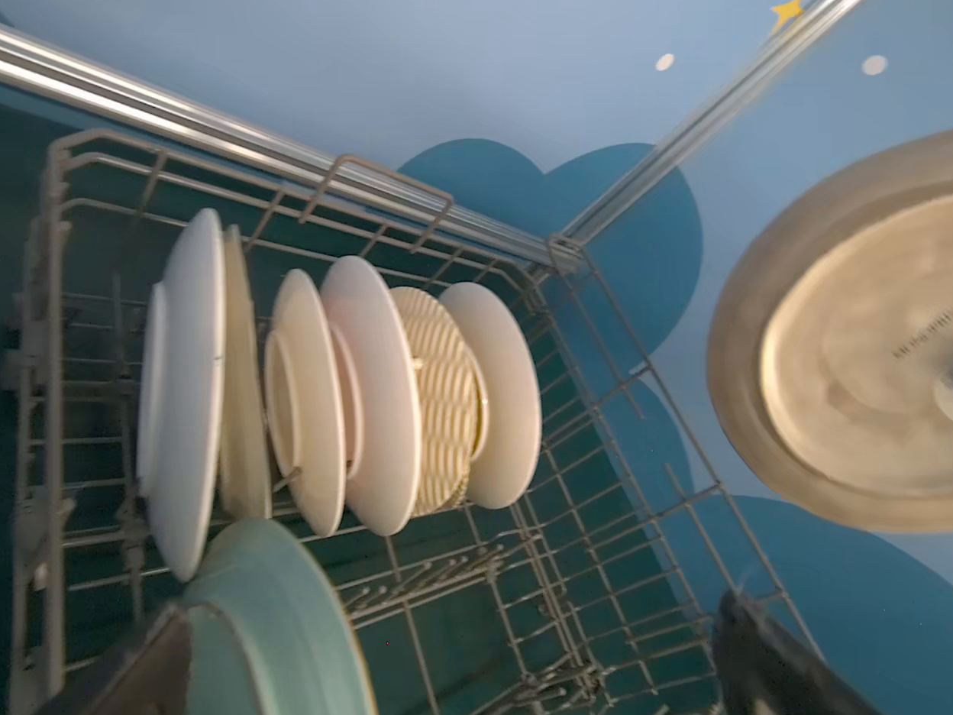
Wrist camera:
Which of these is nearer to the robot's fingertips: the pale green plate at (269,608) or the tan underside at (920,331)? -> The pale green plate
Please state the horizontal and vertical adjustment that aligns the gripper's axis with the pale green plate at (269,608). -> Left 71 mm, down 97 mm
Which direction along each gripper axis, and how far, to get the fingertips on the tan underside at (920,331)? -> Right 223 mm, down 23 mm, forward 151 mm
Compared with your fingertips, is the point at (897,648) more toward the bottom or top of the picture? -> Bottom
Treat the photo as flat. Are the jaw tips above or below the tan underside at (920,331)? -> Below
